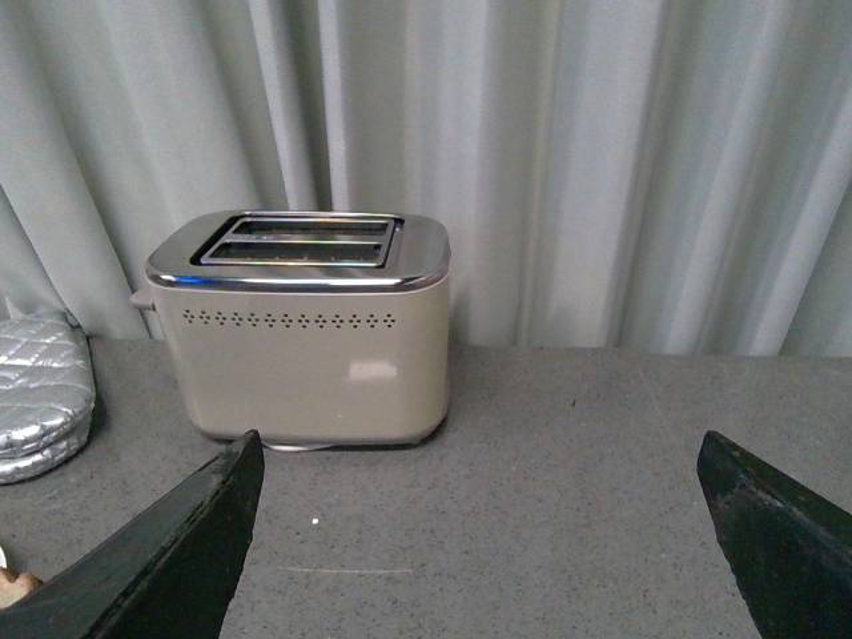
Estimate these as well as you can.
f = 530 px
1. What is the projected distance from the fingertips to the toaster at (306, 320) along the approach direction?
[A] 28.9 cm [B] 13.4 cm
A
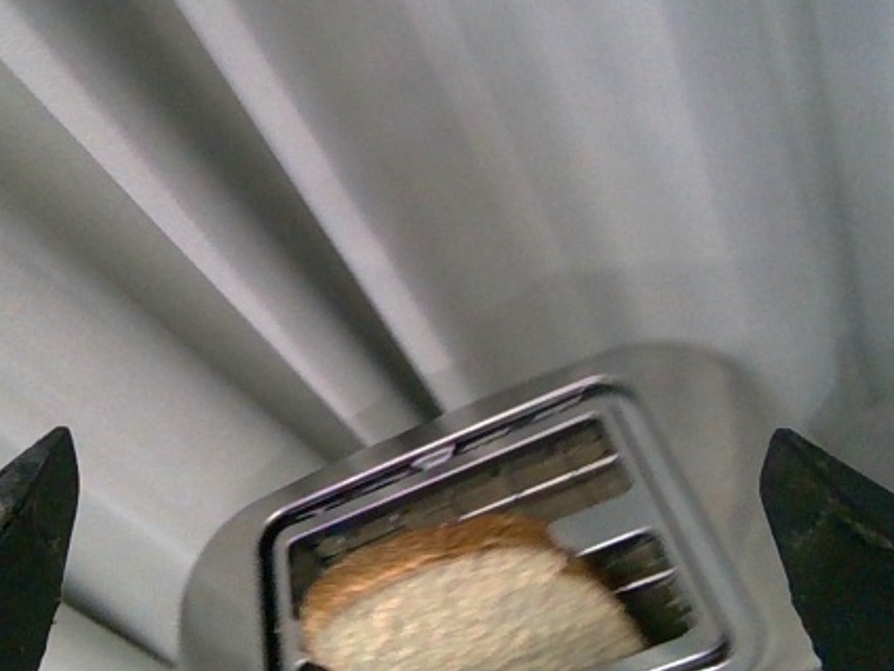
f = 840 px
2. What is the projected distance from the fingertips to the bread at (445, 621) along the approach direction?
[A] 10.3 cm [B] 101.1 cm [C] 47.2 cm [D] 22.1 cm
A
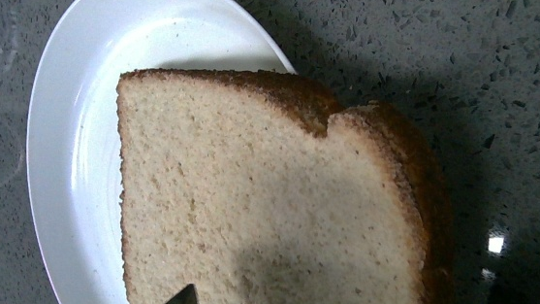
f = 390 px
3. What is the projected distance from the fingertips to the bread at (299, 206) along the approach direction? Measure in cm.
0.6 cm
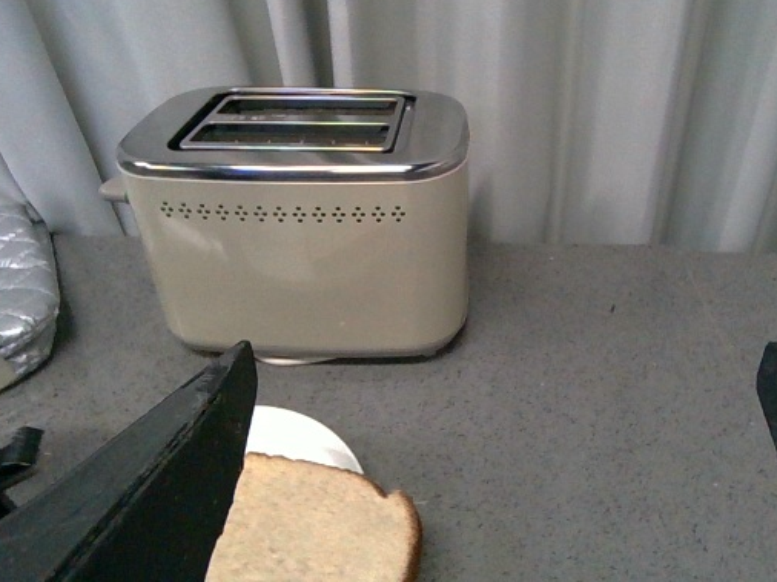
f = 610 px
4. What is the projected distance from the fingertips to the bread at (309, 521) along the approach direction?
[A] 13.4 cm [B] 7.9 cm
A
